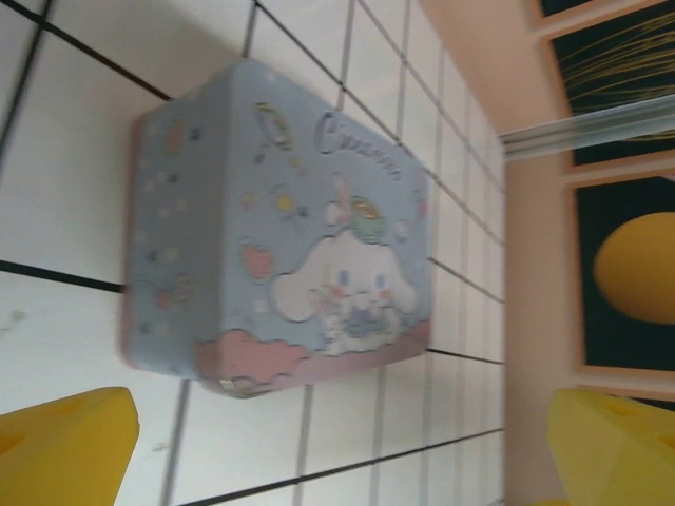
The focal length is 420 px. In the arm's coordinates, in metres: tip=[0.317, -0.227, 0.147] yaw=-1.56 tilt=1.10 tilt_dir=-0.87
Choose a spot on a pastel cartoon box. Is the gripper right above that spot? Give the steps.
Pastel cartoon box: at (280, 269)
Where the gripper would land: (64, 366)
Gap right in the image ≈ 0.042 m
Gap up in the image ≈ 0.039 m
Image right, in the arm's axes = (cos(yaw), sin(yaw)) = (cos(-1.56), sin(-1.56)) = (0.011, -1.000)
Image up, in the arm's axes = (-sin(yaw), cos(yaw)) = (1.000, 0.011)
Move = gap right * image right + gap up * image up = 0.042 * (0.011, -1.000) + 0.039 * (1.000, 0.011) = (0.039, -0.042) m
Target = tip + move = (0.317, -0.227) + (0.039, -0.042) = (0.356, -0.269) m
Length of the move = sqrt(0.039^2 + (-0.042)^2) = 0.057 m
Lined up (within 0.02 m)? 0.057 >= 0.02, so no
